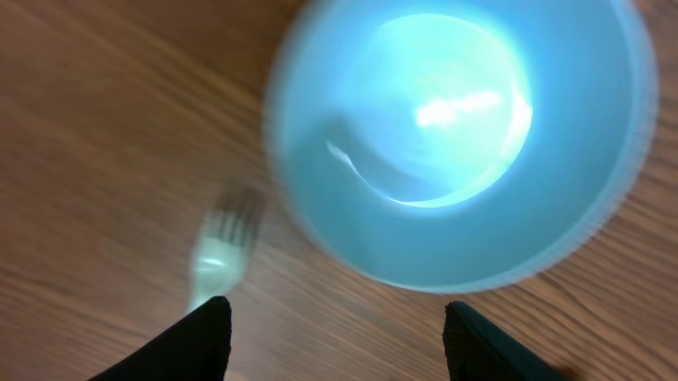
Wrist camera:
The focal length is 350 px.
1. Give the sideways, vertical and forward/back distances from the fingertips to the blue bowl located at (455, 138). Roughly is fine.
5 cm to the right, 2 cm up and 8 cm forward from the fingertips.
